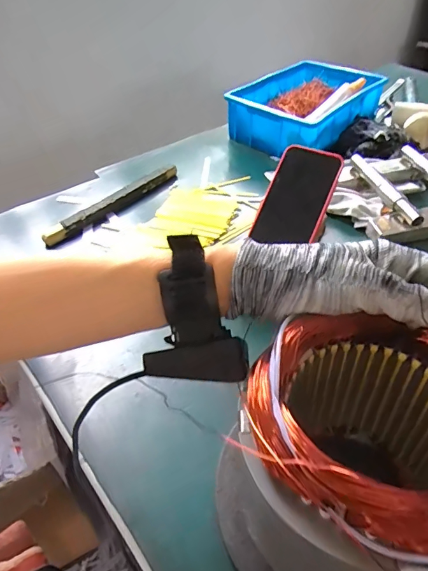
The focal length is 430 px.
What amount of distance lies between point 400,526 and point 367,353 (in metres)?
0.121

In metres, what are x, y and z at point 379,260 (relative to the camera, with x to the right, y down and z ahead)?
(0.106, -0.016, 0.275)

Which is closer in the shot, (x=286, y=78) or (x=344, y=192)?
(x=344, y=192)

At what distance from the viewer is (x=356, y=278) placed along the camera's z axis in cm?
25.3

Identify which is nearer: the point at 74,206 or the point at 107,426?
the point at 107,426

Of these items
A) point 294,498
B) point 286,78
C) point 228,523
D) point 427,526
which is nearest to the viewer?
point 427,526

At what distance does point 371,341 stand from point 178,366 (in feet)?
0.432

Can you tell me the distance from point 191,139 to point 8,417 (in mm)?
732

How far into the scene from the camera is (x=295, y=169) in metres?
0.564

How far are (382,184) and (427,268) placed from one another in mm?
408

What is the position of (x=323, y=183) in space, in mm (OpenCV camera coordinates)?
(141, -132, 555)

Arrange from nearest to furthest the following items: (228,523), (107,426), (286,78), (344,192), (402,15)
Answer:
(228,523)
(107,426)
(344,192)
(286,78)
(402,15)

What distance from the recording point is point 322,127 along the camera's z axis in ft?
2.448

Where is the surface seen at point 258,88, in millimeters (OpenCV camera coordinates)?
(91, -404, 882)

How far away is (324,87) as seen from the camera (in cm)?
87.9

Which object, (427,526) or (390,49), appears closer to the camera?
(427,526)

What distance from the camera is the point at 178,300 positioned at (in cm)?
27.2

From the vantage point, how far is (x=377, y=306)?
0.254 m

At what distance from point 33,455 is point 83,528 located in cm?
35.6

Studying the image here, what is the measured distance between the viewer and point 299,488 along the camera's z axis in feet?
0.742

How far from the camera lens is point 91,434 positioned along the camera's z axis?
0.413 m

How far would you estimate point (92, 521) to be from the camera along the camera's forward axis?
3.166 ft

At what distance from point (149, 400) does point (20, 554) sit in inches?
11.69
